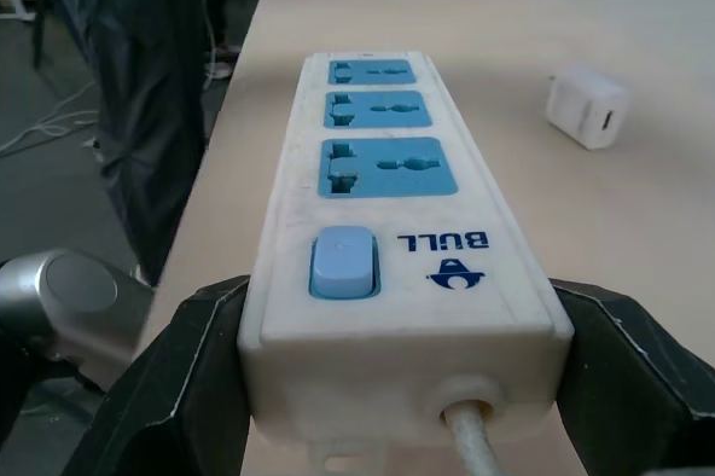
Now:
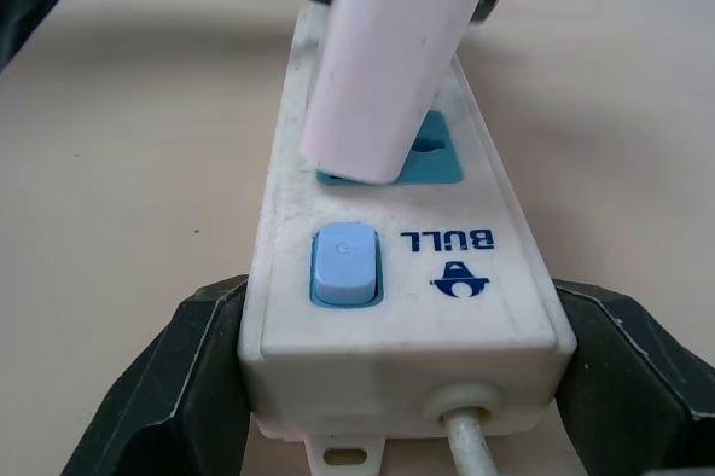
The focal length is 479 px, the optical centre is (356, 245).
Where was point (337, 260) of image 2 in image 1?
moved
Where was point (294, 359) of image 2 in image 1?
moved
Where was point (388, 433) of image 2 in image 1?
on the gripper
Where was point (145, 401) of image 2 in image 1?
on the gripper
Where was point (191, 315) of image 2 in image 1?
on the gripper
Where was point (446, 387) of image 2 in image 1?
moved
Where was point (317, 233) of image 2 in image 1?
moved
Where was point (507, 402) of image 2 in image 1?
on the gripper
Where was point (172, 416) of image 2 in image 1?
on the gripper
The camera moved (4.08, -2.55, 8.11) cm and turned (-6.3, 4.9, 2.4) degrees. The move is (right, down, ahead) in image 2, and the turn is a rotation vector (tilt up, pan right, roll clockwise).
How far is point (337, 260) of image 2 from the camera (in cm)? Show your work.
In image 1: it moved, so can't triangulate
Estimated depth ≈ 8.3 cm
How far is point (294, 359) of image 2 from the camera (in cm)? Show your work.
In image 1: it moved, so can't triangulate
Estimated depth ≈ 7.4 cm
